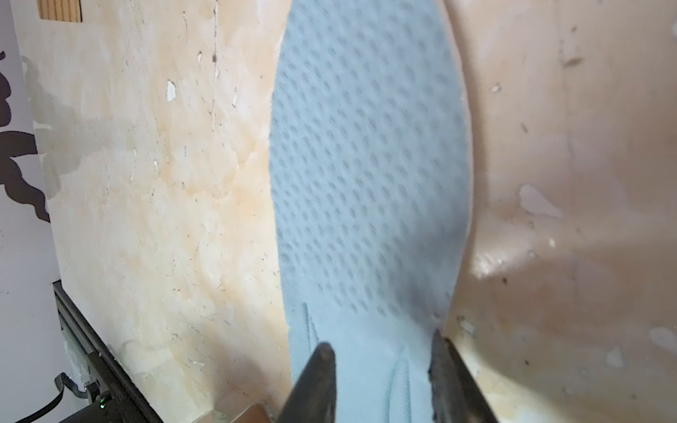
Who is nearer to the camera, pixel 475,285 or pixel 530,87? Pixel 530,87.
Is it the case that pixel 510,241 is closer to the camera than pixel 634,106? No.
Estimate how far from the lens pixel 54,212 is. Roughly 52.2 cm.
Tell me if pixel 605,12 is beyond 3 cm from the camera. Yes.
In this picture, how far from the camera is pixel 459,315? Roughly 10.3 cm.
